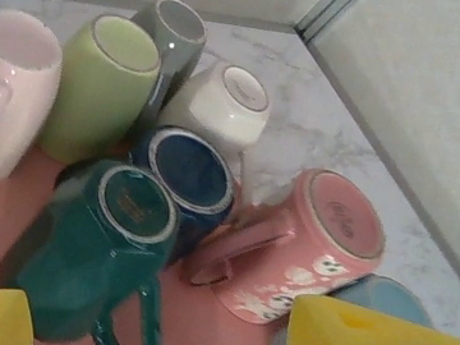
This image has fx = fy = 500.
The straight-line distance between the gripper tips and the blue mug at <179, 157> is 25.9 cm.
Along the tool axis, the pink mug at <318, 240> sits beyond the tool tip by 20.1 cm.
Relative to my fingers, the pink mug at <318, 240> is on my right.
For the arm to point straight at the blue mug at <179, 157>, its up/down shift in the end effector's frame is 9.7 cm down.
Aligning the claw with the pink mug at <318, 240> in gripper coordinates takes 10.5 cm to the right and 13.9 cm down.
